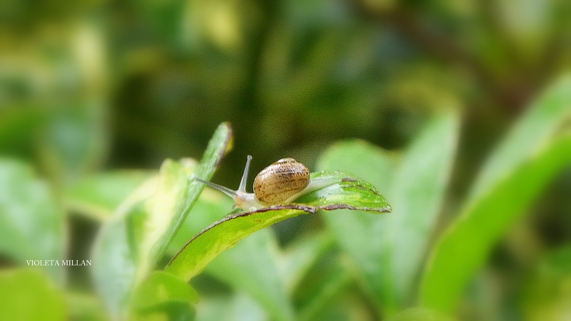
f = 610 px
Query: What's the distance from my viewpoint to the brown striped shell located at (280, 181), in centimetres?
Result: 13.1 centimetres.
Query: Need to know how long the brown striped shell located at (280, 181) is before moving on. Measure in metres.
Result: 0.013 metres.
